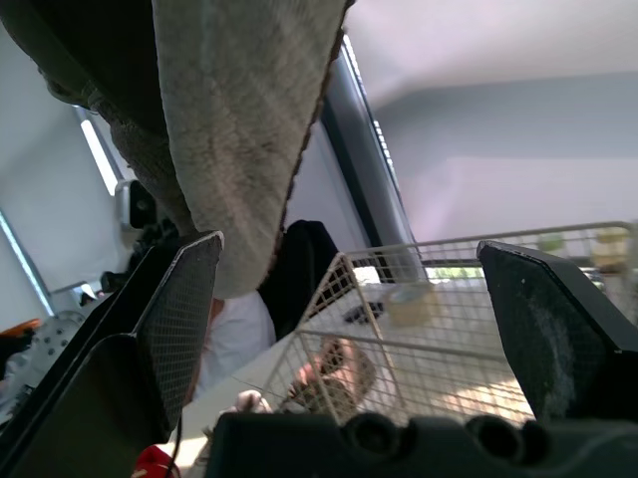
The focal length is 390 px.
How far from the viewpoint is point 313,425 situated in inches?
1.96

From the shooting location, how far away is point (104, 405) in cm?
6.0

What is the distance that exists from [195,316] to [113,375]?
27 millimetres

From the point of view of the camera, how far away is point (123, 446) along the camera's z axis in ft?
0.21

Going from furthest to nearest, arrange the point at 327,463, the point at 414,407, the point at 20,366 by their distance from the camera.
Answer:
1. the point at 414,407
2. the point at 20,366
3. the point at 327,463

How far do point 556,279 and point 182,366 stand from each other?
75 mm

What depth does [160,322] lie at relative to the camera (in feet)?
0.22

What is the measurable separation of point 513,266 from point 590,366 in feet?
0.10

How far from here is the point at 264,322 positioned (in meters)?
1.03

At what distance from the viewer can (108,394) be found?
6.1 cm

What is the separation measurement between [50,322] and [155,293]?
0.31 m

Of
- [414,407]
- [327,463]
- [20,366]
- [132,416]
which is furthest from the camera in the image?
[414,407]

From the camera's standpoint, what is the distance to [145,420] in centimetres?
6.9

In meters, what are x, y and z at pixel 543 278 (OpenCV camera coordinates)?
(0.044, 0.008, 0.075)

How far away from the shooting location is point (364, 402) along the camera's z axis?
46.2 cm

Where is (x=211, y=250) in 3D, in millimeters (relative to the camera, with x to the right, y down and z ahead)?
(-28, 3, 102)

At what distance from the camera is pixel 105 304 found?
6.7 cm

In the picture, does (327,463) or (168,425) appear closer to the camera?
(327,463)

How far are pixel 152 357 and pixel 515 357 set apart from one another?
7.5cm

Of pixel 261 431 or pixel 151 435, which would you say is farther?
pixel 151 435

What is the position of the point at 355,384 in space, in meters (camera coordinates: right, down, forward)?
(0.043, 0.174, 0.457)

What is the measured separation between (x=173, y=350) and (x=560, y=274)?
75mm

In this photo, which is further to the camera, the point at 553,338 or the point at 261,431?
the point at 553,338
